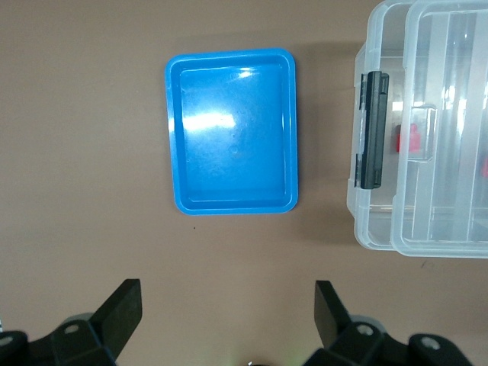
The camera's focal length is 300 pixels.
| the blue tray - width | 262 millimetres |
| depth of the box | 475 millimetres |
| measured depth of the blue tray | 630 millimetres |
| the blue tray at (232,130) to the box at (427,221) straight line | 399 millimetres |
